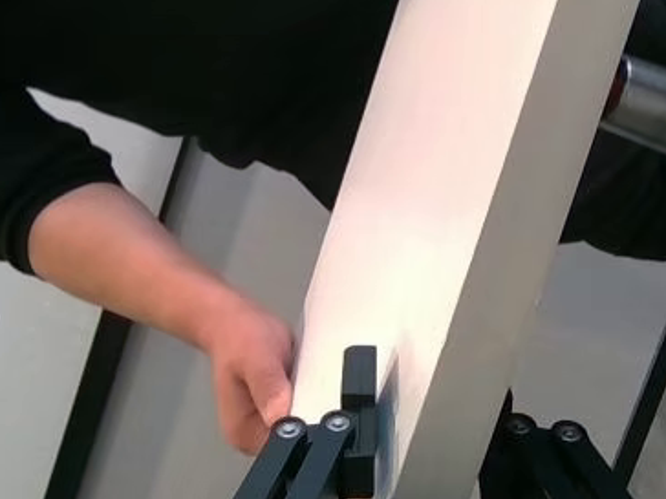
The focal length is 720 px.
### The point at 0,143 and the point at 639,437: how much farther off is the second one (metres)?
0.83 m

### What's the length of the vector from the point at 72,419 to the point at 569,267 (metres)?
0.94 m

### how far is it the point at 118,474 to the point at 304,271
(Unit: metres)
0.49 m

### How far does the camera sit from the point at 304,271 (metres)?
1.29 m

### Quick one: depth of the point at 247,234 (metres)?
1.27 m

